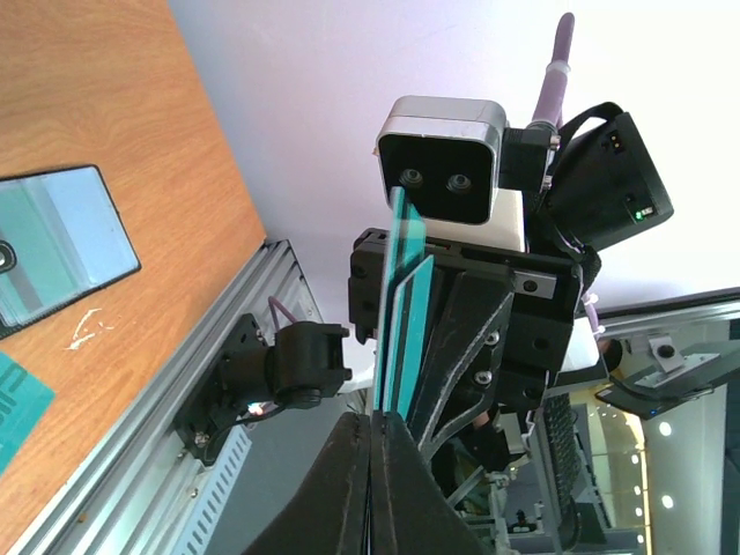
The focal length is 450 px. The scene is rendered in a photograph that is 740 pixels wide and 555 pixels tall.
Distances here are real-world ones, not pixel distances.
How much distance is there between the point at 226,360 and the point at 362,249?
0.38 m

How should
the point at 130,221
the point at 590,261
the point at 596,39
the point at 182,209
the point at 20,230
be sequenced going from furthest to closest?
the point at 596,39
the point at 182,209
the point at 130,221
the point at 20,230
the point at 590,261

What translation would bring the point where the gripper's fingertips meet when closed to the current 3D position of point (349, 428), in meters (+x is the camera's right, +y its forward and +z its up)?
(-0.004, -0.013, 0.006)

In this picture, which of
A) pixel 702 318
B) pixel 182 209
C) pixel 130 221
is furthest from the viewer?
pixel 702 318

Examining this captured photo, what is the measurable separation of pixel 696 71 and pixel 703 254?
11.21 inches

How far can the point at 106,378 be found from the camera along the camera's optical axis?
1.246 ft

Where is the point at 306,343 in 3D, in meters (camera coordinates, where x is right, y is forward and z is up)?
(-0.062, 0.474, -0.073)

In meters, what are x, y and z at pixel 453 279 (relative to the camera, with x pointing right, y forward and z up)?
(0.035, 0.182, -0.002)

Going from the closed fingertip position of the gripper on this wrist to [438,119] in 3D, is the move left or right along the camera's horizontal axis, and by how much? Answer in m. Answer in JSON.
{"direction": "right", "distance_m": 0.024}

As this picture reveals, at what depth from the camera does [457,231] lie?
197 millimetres

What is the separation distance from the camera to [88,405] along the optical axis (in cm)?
35.8

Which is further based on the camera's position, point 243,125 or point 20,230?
point 243,125

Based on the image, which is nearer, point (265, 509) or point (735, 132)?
point (265, 509)

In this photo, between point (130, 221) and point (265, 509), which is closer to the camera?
point (130, 221)

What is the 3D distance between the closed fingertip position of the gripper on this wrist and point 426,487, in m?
0.03

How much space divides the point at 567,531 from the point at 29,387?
92.7 centimetres

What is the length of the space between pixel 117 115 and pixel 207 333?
25.0 centimetres

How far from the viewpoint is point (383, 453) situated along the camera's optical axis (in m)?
0.08

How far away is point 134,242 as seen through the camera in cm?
44.2

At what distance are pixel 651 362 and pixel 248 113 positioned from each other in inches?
31.38

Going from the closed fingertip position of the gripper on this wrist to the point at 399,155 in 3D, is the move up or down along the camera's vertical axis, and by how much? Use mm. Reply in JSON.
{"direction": "up", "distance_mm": 76}

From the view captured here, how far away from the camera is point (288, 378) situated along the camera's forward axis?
465 millimetres

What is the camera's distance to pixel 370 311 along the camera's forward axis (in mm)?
219

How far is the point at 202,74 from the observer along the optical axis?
0.66m

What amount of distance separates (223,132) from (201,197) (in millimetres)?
177

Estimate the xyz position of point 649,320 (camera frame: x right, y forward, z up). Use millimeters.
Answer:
(473, 751, -78)

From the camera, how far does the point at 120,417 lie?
385 mm
